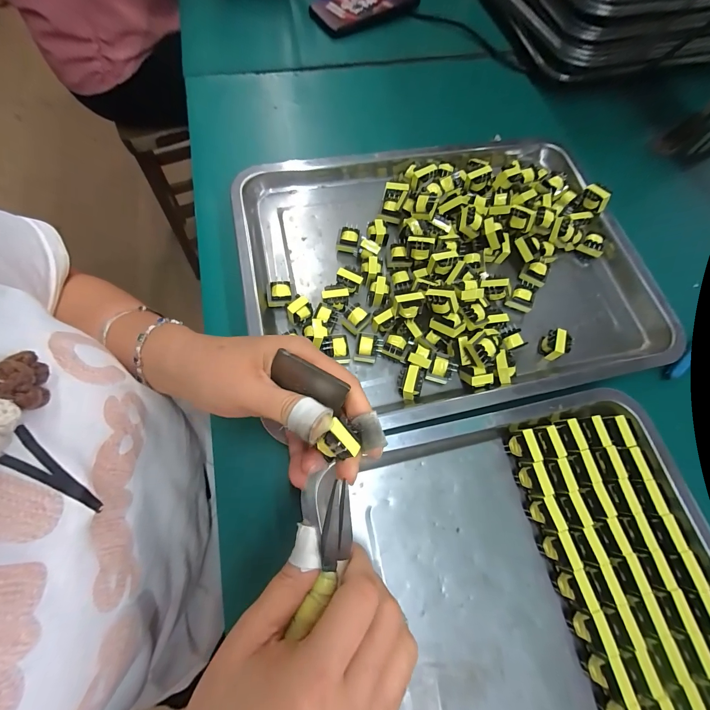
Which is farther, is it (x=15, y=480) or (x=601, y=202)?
(x=601, y=202)

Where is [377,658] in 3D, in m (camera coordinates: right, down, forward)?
(0.010, 0.139, 0.147)

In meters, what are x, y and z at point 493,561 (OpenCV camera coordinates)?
(0.104, 0.155, 0.241)

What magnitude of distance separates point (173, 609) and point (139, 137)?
3.066ft

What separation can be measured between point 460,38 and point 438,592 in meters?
0.68

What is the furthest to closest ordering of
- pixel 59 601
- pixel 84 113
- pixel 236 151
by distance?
pixel 84 113
pixel 236 151
pixel 59 601

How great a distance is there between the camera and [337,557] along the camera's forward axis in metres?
0.17

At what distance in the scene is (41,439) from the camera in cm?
16.4

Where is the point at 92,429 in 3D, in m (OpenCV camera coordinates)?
(-0.153, 0.044, 0.187)

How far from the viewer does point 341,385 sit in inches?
7.34

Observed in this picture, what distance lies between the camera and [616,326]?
1.041 ft

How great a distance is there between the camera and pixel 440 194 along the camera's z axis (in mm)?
316

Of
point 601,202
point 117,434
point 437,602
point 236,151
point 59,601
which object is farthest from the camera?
point 236,151

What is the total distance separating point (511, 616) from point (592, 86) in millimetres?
611

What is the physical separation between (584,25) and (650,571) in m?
0.54

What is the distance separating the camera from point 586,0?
1.146 ft

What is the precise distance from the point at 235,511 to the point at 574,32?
2.021 feet

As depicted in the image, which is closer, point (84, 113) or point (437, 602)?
point (437, 602)

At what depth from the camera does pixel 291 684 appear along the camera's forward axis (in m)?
0.13

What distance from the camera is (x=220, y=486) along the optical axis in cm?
25.4

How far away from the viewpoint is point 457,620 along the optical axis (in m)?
0.23

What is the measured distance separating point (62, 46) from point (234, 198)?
25.23 inches

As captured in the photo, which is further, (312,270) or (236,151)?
(236,151)
